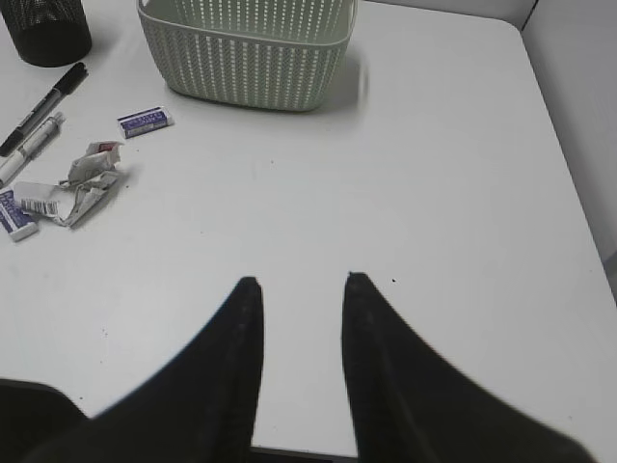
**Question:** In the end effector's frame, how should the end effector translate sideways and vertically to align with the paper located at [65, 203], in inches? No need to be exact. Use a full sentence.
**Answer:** The in-plane displacement from the gripper axis to the paper located at [65, 203] amounts to 8 inches to the left and 3 inches down.

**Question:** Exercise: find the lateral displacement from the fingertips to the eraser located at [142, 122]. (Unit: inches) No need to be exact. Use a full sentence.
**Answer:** The side offset from the fingertips to the eraser located at [142, 122] works out to 6 inches to the left.

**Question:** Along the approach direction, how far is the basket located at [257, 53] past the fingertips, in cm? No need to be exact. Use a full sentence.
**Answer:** Projected onto the approach axis, the distance from the fingertips to the basket located at [257, 53] comes to 35 centimeters.

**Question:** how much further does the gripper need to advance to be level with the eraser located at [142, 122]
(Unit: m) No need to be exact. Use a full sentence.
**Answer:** Looking down the gripper's axis, the fingertips are behind the eraser located at [142, 122] by 0.35 meters.

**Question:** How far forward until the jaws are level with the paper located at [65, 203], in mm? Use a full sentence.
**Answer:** The approach depth from the fingertips to the paper located at [65, 203] is about 271 millimeters.

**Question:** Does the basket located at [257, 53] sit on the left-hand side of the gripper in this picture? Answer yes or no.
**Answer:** Yes

